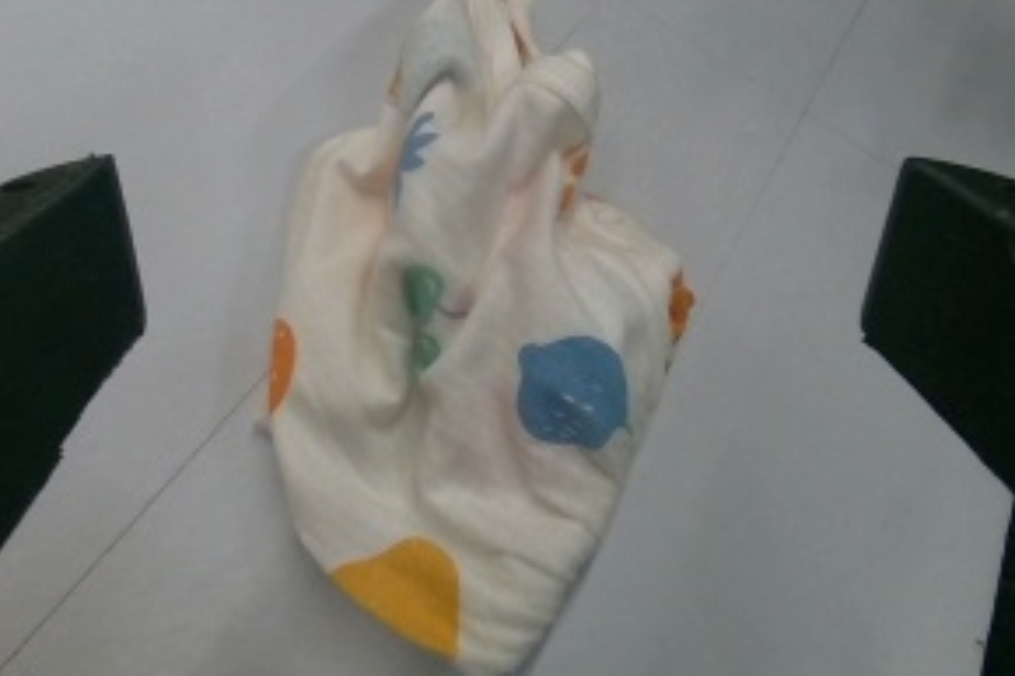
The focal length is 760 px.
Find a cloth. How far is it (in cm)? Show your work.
Location: (488, 306)
Edge pixels: (351, 595), (579, 53)
Size in the image = √((579 − 351)² + (595 − 53)²) = 588 px
Physical size ≈ 13.9 cm
Distance = focal length × physical size ÷ size in the image = 760 × 13.9 ÷ 588 = 18.0 cm
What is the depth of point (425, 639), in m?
0.155
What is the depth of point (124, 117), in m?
0.234
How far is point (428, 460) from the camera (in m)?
0.175
